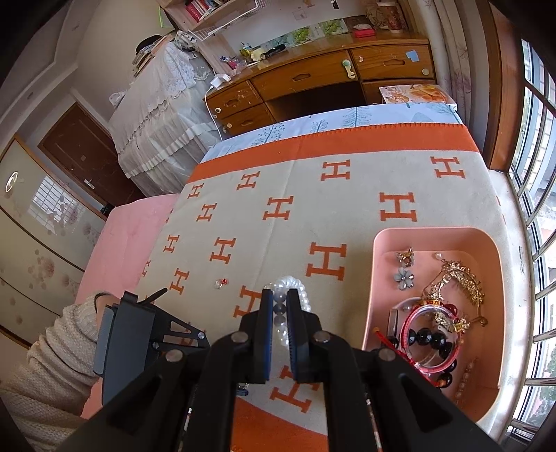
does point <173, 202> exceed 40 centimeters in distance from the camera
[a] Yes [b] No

[a]

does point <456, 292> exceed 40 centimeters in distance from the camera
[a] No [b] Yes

[a]

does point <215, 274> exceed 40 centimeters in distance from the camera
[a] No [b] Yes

[a]

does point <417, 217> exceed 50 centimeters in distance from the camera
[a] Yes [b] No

[b]

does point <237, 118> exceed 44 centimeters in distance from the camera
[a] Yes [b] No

[a]

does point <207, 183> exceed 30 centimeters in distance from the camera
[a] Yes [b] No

[a]

